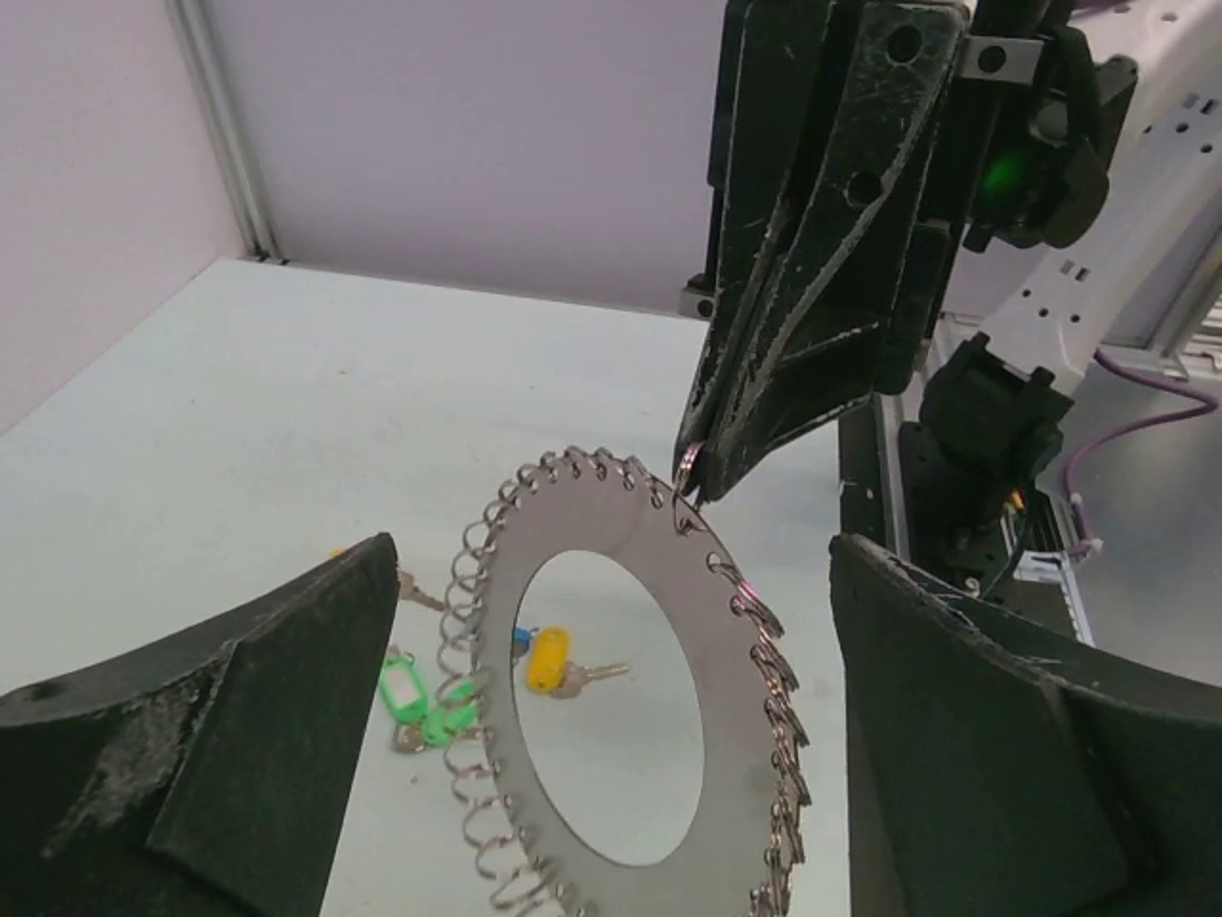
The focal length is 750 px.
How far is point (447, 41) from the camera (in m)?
0.728
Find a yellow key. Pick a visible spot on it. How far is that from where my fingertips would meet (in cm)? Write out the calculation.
Where the fingertips would meet: at (608, 553), depth ≈ 14.9 cm
Yellow key: at (548, 650), depth ≈ 49.0 cm
Forward = object depth − fingertip depth = 49.0 − 14.9 = 34.1 cm
Right of the fingertips ≈ -4.3 cm
Down from the fingertips ≈ 10.5 cm
Straight-line distance = √(forward² + right² + down²) = √(34.1² + (-4.3)² + 10.5²) = 35.9 cm
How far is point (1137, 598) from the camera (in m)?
0.542
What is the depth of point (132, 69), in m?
0.691
